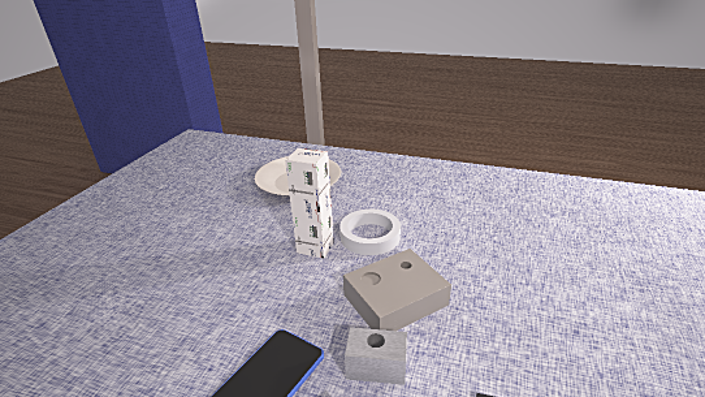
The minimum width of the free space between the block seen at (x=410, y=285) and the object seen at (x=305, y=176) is 9.0 centimeters.
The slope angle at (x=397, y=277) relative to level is 0°.
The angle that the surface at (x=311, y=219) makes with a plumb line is 0°.
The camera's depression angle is 31°.
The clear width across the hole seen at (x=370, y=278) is 2.7 centimeters.
